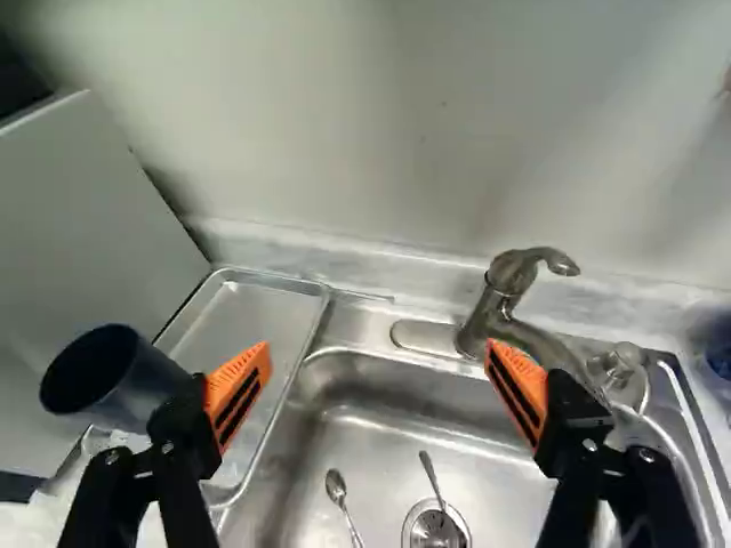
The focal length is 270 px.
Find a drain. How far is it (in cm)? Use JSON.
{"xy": [427, 530], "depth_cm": 45.6}
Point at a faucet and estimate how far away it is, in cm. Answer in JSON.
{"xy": [511, 273], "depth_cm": 28.7}
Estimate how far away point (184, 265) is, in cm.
44.8
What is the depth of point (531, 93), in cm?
26.2
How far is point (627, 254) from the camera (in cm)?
37.1
